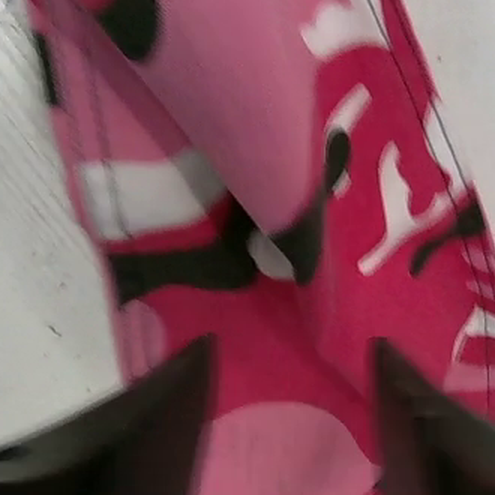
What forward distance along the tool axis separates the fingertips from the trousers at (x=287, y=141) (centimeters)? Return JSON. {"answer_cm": 4.4}
